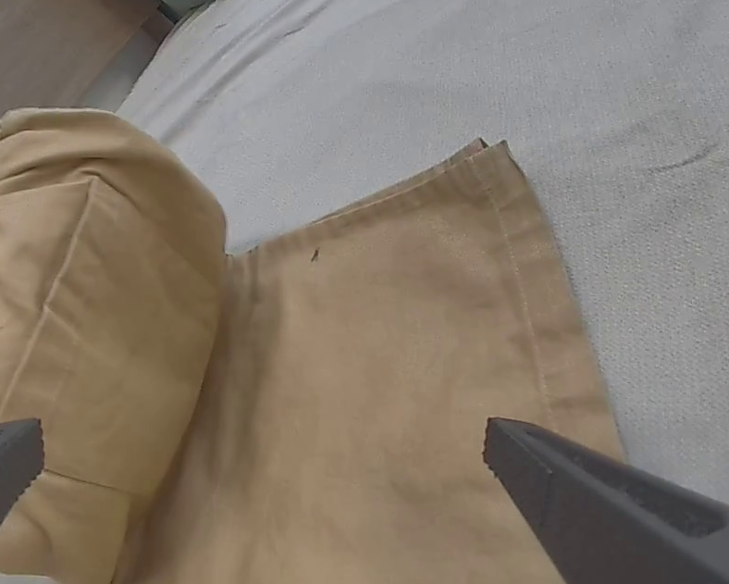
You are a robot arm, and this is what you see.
Out of point x=111, y=378 and point x=180, y=543, which is closer in?
point x=111, y=378
So how far away from us is point x=134, y=52 in this picture? Answer in cm.
approximately 112.2cm
What depth would a depth sensor at the camera report for point x=395, y=324? Answer in cm.
approximately 24.4cm
What's the camera's distance to point x=686, y=299? Answer in cm.
approximately 17.2cm
Report the depth value at point x=242, y=136. Answer in cm.
approximately 47.4cm
If I'm looking through this camera, how far away is point x=246, y=488? Answer in cm.
approximately 24.2cm
